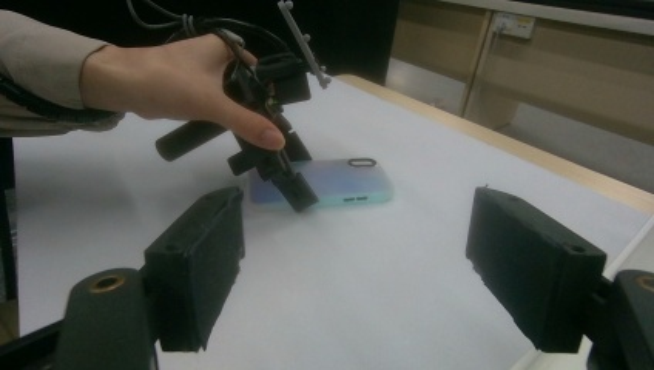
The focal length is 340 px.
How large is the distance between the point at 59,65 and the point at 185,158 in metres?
0.168

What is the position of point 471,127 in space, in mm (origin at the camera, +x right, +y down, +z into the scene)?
(237, -96, 550)

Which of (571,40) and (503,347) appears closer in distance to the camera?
(503,347)

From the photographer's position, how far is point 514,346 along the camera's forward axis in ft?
0.711

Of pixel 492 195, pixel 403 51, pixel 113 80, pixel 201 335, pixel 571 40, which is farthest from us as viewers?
pixel 403 51

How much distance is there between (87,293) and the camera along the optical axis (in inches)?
2.29

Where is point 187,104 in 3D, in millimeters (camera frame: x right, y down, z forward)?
(-102, -59, 244)

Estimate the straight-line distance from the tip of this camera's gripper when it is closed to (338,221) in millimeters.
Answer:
202

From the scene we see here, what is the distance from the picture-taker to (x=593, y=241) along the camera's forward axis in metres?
0.306

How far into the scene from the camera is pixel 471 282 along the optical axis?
25.9cm

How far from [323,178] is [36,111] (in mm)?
246

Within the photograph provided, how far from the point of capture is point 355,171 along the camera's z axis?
37.5 cm

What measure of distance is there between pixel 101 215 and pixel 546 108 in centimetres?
172.0

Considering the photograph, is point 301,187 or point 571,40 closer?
point 301,187

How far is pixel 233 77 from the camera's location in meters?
0.263

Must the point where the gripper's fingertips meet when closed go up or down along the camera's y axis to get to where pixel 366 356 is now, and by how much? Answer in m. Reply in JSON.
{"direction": "down", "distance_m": 0.100}

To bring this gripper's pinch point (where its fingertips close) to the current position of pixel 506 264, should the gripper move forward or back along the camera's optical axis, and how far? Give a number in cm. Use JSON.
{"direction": "back", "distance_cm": 2.9}

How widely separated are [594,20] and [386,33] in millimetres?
759

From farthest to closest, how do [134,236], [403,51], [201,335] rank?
[403,51], [134,236], [201,335]

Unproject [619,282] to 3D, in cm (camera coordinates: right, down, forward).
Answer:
(5.5, 1.8, 6.3)

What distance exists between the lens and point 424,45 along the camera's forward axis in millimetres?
1835

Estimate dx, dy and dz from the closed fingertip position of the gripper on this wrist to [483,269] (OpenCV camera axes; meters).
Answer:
(0.035, 0.017, -0.019)

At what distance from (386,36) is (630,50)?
0.881 m

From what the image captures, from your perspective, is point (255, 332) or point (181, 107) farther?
point (181, 107)

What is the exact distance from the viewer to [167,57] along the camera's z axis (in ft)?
0.808

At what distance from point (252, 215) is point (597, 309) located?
27.7 cm

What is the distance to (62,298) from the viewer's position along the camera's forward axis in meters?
0.232
